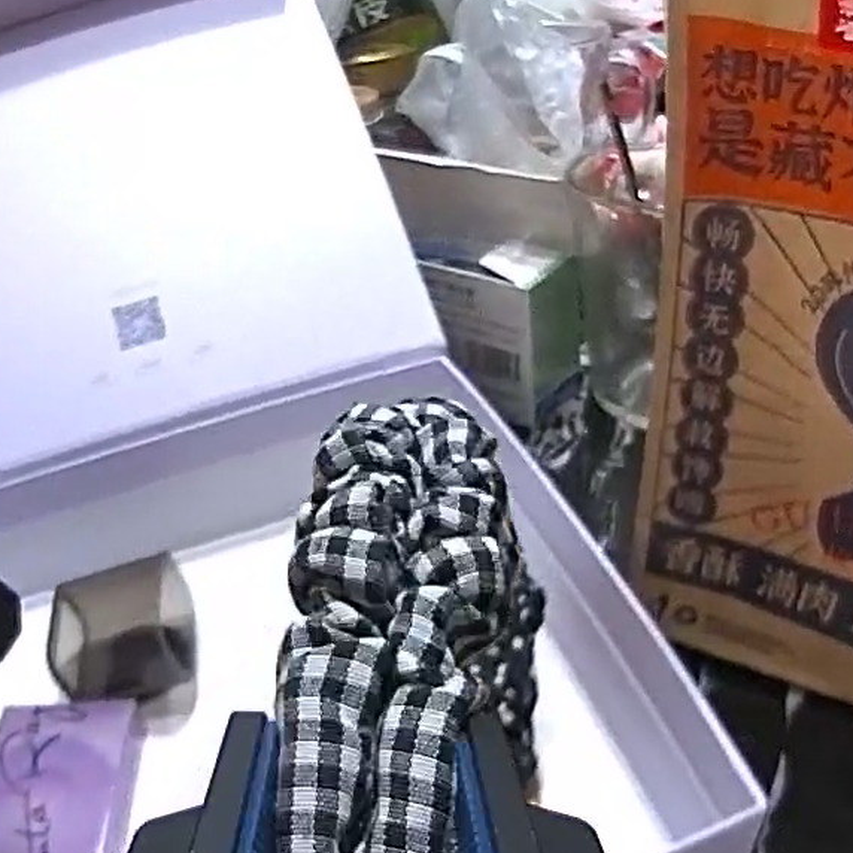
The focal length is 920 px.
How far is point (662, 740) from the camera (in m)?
0.232
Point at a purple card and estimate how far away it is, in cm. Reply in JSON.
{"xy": [42, 792], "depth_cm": 26.1}
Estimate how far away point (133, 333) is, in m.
0.344
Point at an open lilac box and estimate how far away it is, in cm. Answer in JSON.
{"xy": [698, 762], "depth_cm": 21.1}
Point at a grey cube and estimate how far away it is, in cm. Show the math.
Position in the image: (124, 636)
Edges: (103, 570), (137, 700)
Apparent size = sqrt((137 - 103)**2 + (700 - 570)**2) = 134 px
Real size ~ 4.6 cm
Depth = focal length * real size / apparent size = 920 * 4.6 / 134 = 31.6 cm
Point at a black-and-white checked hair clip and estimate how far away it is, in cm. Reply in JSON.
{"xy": [385, 613], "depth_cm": 12.4}
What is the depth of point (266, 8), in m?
0.381
